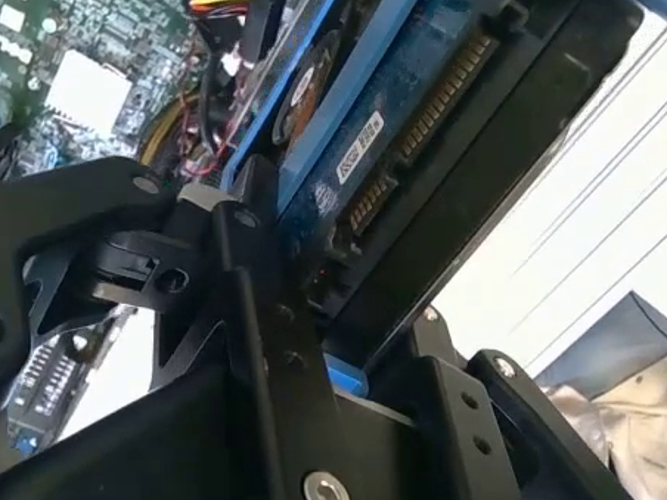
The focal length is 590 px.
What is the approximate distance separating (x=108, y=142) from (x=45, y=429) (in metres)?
0.202

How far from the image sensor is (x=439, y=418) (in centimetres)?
9.0

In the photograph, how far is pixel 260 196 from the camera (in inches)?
5.17

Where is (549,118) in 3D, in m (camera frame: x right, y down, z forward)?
(0.034, -0.021, 0.093)

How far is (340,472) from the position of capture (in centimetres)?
6.9

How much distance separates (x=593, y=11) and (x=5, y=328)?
0.301 feet

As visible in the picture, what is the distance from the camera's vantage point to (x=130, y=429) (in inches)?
2.68

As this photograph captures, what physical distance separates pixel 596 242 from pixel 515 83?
419 mm

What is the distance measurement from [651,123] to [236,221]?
1.319 ft

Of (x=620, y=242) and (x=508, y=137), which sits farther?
(x=620, y=242)

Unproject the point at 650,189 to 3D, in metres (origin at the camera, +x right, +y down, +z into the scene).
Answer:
(0.235, -0.046, 0.450)

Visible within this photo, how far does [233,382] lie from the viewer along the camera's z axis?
0.079 metres

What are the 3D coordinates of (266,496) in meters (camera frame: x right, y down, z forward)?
(-0.007, 0.026, 0.062)

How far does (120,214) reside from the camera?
0.095 meters

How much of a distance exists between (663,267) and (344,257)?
0.621m

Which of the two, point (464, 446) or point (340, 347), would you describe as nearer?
point (464, 446)

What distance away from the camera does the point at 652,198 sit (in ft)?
1.481

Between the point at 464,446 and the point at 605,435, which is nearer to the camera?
the point at 464,446

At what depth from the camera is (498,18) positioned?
9.1 cm

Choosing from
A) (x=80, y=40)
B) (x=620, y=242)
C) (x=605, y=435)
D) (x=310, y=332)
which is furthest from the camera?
(x=605, y=435)

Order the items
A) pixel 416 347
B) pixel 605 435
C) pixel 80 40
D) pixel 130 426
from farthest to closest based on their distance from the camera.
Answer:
pixel 605 435 → pixel 80 40 → pixel 416 347 → pixel 130 426

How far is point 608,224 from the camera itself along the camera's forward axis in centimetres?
46.3

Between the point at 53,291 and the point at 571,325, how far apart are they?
1.625 feet
